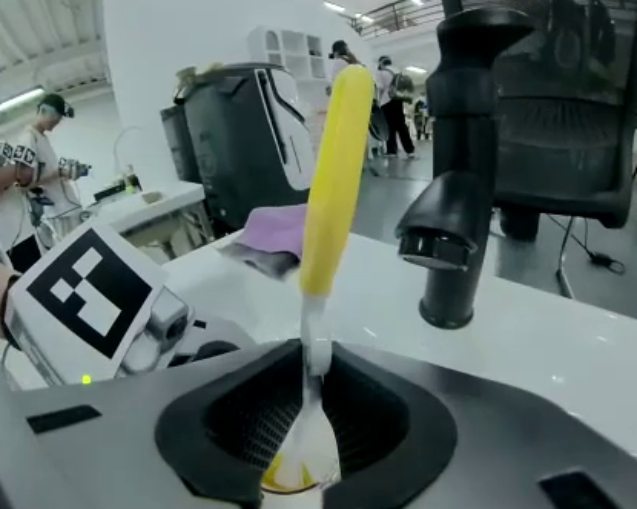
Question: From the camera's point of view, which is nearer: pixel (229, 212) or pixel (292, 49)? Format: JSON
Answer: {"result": "pixel (229, 212)"}

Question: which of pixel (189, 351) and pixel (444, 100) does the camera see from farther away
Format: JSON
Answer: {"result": "pixel (189, 351)"}

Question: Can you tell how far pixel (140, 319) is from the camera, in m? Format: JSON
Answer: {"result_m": 0.11}

